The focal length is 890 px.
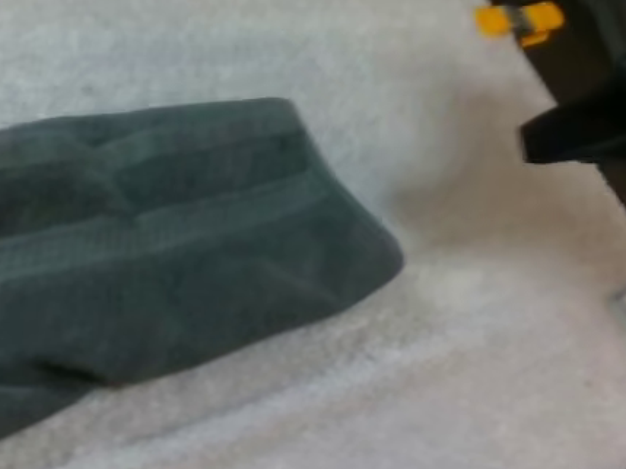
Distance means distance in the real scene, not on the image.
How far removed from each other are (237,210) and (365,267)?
79 mm

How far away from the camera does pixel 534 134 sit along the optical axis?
1.491 ft

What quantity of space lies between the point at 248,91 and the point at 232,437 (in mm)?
201

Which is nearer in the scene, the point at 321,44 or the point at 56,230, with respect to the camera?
the point at 56,230

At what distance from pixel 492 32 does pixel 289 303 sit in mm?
340

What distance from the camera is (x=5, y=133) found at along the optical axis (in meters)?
0.398

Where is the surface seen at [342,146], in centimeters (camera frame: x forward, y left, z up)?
(52.0, -1.7, 5.2)

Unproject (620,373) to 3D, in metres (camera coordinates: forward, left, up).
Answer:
(0.556, -0.190, -0.086)

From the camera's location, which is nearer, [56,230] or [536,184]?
[56,230]

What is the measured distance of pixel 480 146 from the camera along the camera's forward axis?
0.597 m

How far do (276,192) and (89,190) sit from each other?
10.2 cm

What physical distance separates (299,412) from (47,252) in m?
0.136

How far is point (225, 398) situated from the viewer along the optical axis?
1.308 feet

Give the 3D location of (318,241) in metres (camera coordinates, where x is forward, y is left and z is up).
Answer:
(0.464, -0.003, -0.003)

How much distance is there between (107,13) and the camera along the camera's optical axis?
0.469 meters

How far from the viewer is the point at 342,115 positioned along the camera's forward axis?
21.00 inches

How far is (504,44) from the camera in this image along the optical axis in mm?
680

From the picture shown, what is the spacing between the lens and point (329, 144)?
515 mm

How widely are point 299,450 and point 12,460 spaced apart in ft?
0.419

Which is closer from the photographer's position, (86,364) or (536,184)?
(86,364)

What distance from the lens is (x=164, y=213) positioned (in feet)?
1.380
